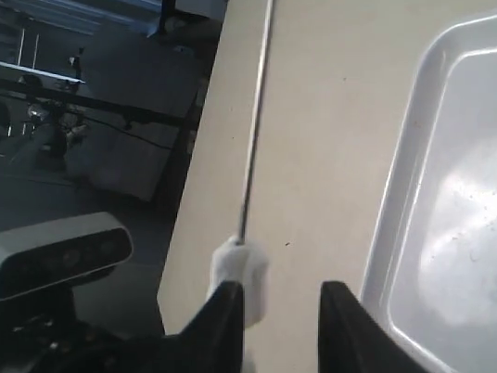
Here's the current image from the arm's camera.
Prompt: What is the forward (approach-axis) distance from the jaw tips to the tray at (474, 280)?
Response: About 0.085 metres.

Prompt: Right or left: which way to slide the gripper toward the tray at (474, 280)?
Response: Right!

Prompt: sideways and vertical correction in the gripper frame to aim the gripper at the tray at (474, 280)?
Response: Right 0.090 metres, down 0.042 metres.

